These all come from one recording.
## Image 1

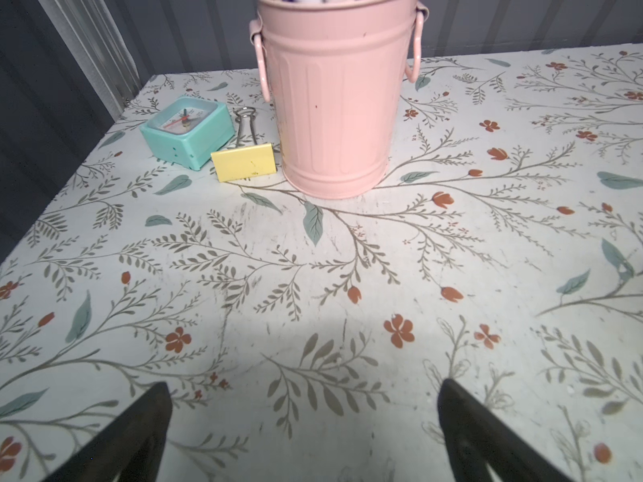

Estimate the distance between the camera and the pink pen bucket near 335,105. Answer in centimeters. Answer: 15.7 cm.
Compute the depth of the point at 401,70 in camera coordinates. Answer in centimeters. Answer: 16.6 cm.
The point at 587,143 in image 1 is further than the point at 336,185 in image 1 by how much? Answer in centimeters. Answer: 4.0 cm.
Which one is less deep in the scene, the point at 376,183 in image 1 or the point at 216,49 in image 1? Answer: The point at 376,183 in image 1.
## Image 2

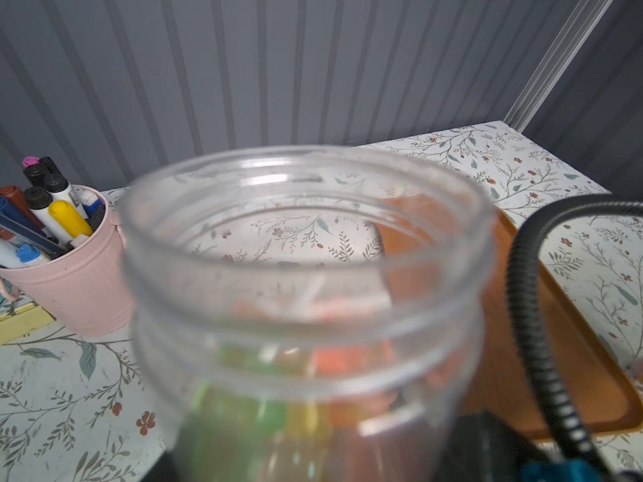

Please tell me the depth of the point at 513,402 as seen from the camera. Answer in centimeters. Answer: 29.5 cm.
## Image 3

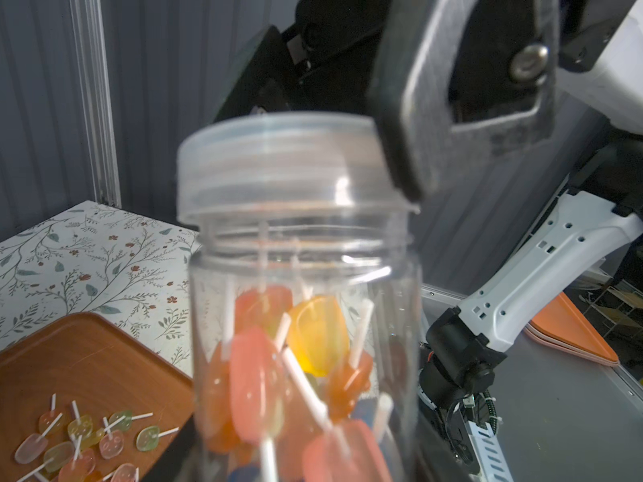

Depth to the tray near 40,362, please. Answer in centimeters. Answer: 31.2 cm.
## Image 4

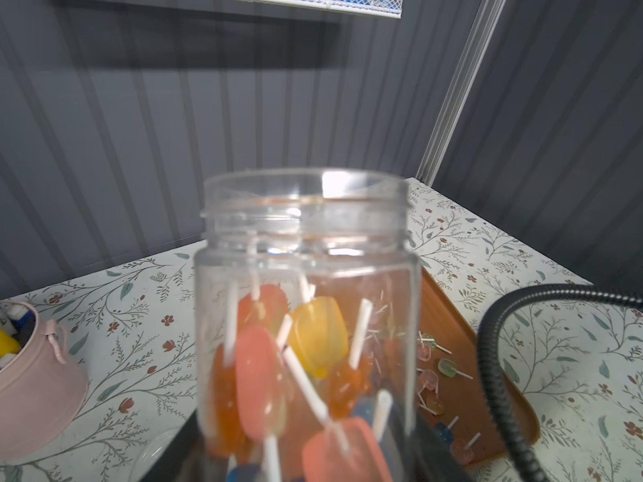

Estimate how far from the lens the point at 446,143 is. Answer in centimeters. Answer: 78.4 cm.
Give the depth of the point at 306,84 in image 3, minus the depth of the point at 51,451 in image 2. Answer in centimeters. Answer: -10.2 cm.
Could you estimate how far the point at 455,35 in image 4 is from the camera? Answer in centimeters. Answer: 62.4 cm.
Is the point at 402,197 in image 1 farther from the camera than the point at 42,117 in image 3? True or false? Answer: False.
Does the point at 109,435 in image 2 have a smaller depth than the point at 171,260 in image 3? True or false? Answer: True.
